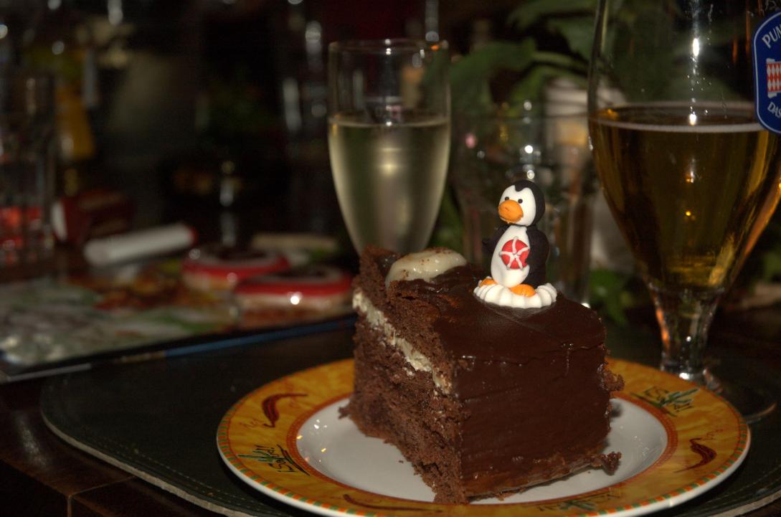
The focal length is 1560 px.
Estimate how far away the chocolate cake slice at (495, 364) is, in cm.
62.1
